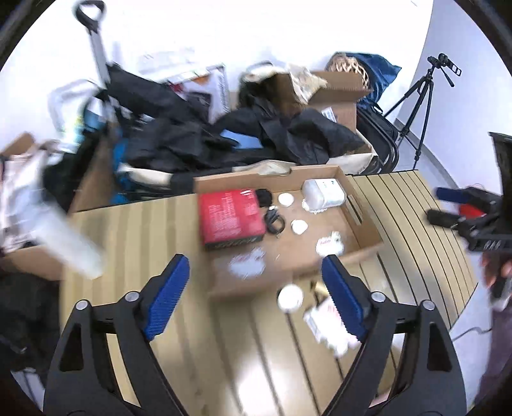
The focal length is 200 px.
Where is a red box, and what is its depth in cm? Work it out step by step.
Pixel: (229, 218)
Edge pixels: (200, 222), (261, 213)
Size in pixels = √((261 − 200)² + (222 − 213)²) = 62 px
Real size ≈ 11.0 cm
Depth = focal length × real size / size in pixels = 200 × 11.0 / 62 = 35.5 cm
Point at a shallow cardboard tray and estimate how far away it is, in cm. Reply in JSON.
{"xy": [362, 220], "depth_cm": 35.0}
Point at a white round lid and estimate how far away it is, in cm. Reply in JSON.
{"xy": [289, 297], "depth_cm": 28.4}
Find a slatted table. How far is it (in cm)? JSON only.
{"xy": [134, 229], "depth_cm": 34.9}
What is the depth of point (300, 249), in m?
0.354
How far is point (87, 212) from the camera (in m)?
0.357
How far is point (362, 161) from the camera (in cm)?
53.6
